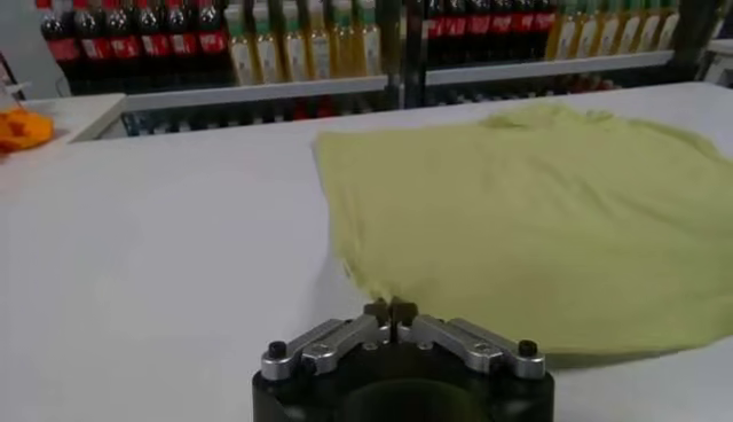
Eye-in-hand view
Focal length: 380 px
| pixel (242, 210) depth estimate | 41 cm. |
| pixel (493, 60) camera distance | 117 cm. |
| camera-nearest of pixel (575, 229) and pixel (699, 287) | Pixel (699, 287). |
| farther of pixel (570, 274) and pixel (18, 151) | Pixel (18, 151). |
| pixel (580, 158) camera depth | 48 cm. |
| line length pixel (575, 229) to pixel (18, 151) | 75 cm. |
